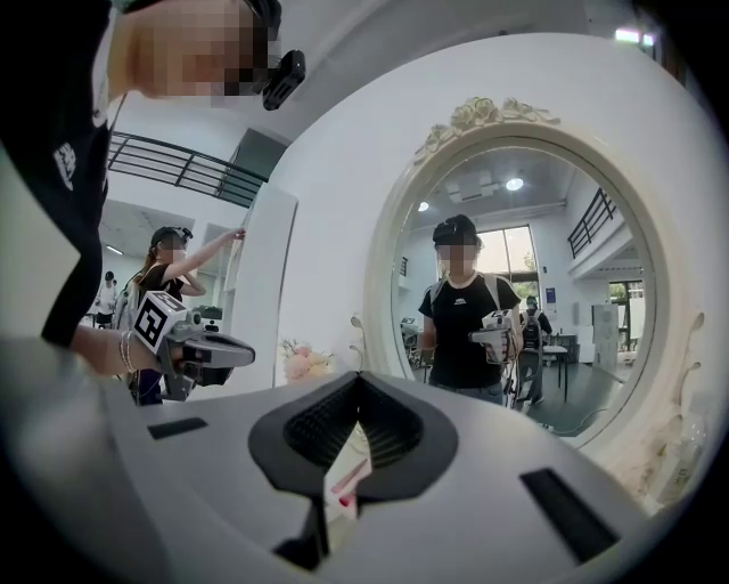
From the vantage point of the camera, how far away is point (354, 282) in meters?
0.486

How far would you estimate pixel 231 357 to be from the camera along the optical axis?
204 mm

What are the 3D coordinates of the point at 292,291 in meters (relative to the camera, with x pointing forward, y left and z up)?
(0.837, 0.360, -0.010)

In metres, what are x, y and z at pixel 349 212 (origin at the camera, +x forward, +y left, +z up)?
(0.557, 0.048, 0.261)

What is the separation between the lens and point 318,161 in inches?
36.62

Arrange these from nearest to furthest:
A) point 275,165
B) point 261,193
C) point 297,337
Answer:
point 297,337, point 261,193, point 275,165

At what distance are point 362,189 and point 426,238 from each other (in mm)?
322

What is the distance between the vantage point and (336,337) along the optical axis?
0.511 meters

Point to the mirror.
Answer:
(514, 285)

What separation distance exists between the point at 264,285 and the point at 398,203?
85.3 centimetres

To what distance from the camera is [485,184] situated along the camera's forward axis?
0.259m

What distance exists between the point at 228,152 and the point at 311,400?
450.8 cm

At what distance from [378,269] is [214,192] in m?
3.760

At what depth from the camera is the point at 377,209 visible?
460 mm

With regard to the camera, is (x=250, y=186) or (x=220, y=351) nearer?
(x=220, y=351)

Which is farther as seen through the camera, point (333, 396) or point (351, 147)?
point (351, 147)

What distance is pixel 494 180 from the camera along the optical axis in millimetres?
248

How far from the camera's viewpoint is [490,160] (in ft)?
0.823
